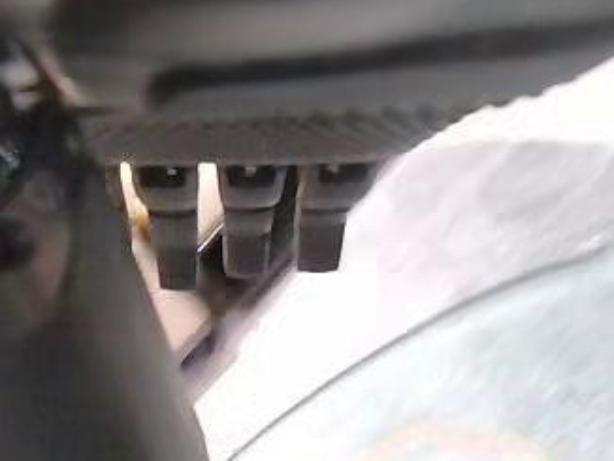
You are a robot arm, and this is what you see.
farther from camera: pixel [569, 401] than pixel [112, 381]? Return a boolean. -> True
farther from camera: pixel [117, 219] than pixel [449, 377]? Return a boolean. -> False
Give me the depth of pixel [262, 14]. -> Roughly 49 millimeters
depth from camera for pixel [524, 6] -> Roughly 55 millimeters
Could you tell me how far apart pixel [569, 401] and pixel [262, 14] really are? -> Roughly 143 millimeters
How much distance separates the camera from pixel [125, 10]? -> Roughly 47 millimeters
